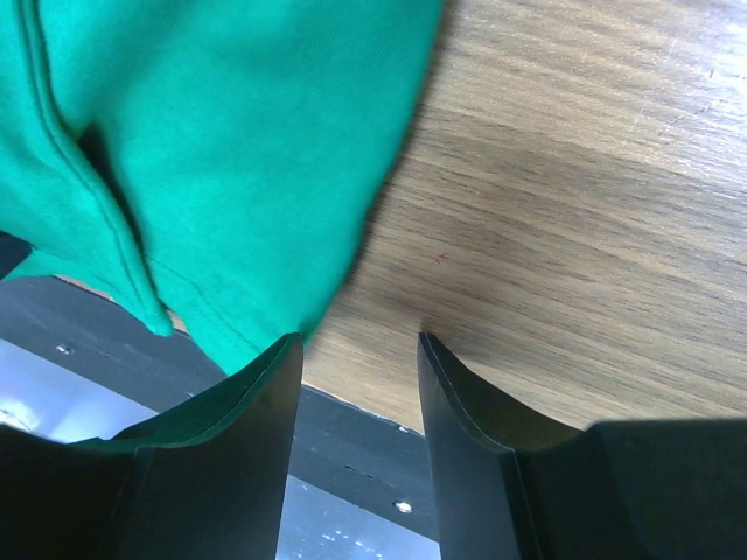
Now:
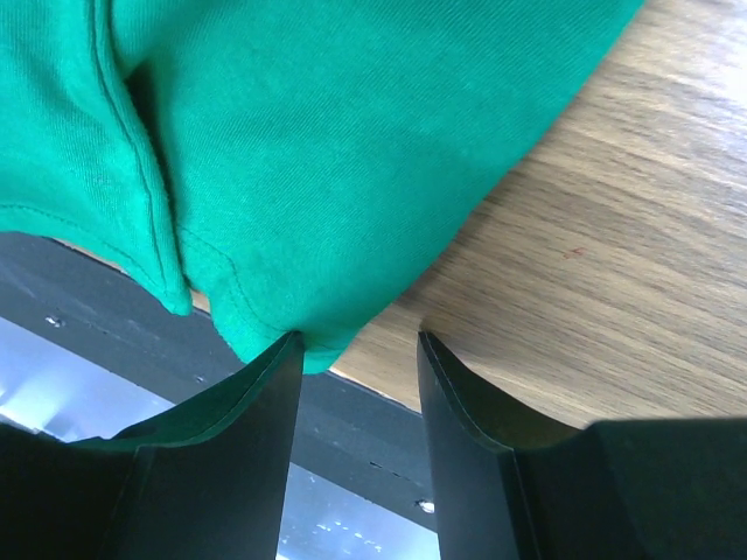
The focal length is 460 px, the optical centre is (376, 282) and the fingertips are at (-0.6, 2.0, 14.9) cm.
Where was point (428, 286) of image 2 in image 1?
[343, 295]
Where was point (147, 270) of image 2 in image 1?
[128, 296]
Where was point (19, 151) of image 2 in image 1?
[10, 202]
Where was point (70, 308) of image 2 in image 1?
[75, 336]
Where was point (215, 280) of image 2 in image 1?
[184, 303]
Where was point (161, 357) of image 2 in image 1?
[155, 376]
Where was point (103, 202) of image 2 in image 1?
[79, 240]
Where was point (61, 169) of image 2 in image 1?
[40, 215]
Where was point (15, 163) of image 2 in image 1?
[9, 213]
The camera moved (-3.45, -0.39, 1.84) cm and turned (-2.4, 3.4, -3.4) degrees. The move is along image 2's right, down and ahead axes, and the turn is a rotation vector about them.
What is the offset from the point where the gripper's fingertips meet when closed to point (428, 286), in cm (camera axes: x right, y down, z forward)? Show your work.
Same point in image 1: (343, 295)
Lens distortion: small
Corrected for the turn = (343, 295) rotated by (2.4, -3.4, 3.4) degrees = (315, 273)
Shift in x = 315 − 428 = -113 px
Pixels from centre = 315 − 376 = -61 px
Depth = (focal length × move right − pixels from centre × move ahead) ÷ shift = (460 × (-3.45) − (-61) × 1.84) ÷ (-113) = (-1587 − (-112.24)) ÷ (-113) = -1474.76 ÷ (-113) = 13.1 cm
Right of the camera = (x − centre x) × depth ÷ focal length = (428 − 376) × 13.1 ÷ 460 = 1.5 cm
Down from the camera = (y − centre y) × depth ÷ focal length = (286 − 282) × 13.1 ÷ 460 = 0.1 cm
Offset = (right, down, depth) − fingertips = (1.5, 0.1, 13.1) − (-0.6, 2.0, 14.9) = (2.1, -1.9, -1.8) cm
Would closing now pinch that exact spot? no
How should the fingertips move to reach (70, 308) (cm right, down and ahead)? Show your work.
Same point in image 1: (75, 336)
Lens distortion: small
Corrected for the turn = (75, 336) rotated by (2.4, -3.4, 3.4) degrees = (33, 299)
Shift in x = 33 − 70 = -37 px
Pixels from centre = 33 − 376 = -343 px
Depth = (focal length × move right − pixels from centre × move ahead) ÷ shift = (460 × (-3.45) − (-343) × 1.84) ÷ (-37) = (-1587 − (-631.12)) ÷ (-37) = -955.88 ÷ (-37) = 25.8 cm
Right of the camera ≈ -17.4 cm
Down from the camera ≈ 1.5 cm
Offset = (right, down, depth) − fingertips = (-17.4, 1.5, 25.8) − (-0.6, 2.0, 14.9) = (-16.8, -0.5, 10.9) cm
Would closing now pinch that exact spot? no
